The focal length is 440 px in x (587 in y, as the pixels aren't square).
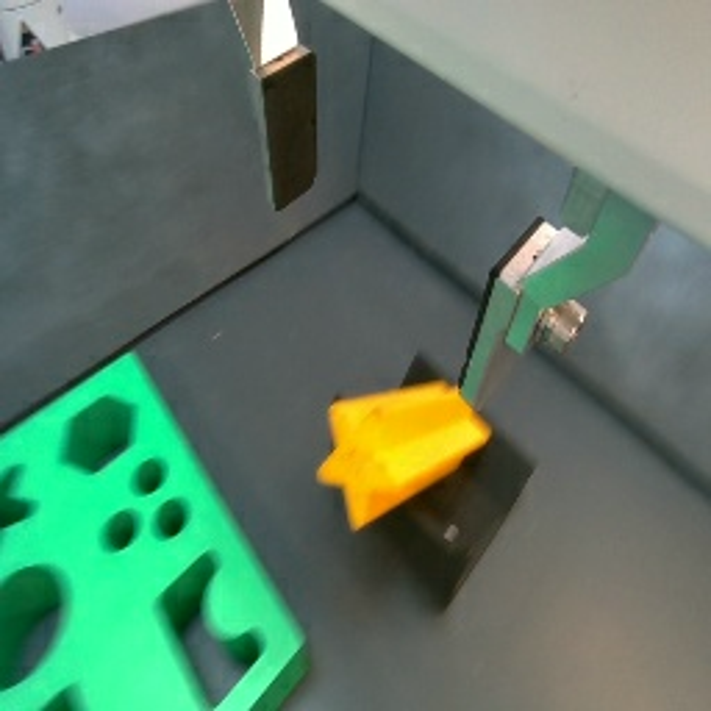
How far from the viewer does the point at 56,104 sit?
1.282 feet

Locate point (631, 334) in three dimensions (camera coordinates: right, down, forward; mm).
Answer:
(262, -17, 397)

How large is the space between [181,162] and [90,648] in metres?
0.342

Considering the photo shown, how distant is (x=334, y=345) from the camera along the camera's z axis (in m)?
0.438

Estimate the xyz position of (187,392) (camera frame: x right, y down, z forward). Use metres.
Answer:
(-0.148, 0.024, 0.403)

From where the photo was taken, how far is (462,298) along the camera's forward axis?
480 millimetres

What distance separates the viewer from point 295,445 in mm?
378

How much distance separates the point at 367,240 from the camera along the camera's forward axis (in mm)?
526

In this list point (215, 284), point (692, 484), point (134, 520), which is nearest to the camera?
point (134, 520)

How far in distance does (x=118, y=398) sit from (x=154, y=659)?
6.16 inches

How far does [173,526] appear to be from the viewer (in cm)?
30.7

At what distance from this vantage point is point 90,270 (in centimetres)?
40.4

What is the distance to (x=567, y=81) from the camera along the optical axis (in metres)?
0.064

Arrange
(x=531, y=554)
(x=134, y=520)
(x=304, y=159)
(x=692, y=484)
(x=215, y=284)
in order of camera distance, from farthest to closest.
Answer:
(x=215, y=284) > (x=692, y=484) > (x=531, y=554) > (x=134, y=520) > (x=304, y=159)

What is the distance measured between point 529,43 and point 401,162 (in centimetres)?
49.0

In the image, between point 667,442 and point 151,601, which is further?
point 667,442

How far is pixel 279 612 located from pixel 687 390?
0.367 meters

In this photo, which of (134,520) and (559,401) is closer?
(134,520)

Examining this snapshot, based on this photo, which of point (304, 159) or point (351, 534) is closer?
point (304, 159)

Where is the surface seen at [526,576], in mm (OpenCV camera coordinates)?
(135, 123, 326)

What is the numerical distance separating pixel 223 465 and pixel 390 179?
13.08 inches

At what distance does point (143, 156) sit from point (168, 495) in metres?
0.269

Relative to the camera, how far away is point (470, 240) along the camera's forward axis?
1.577 ft
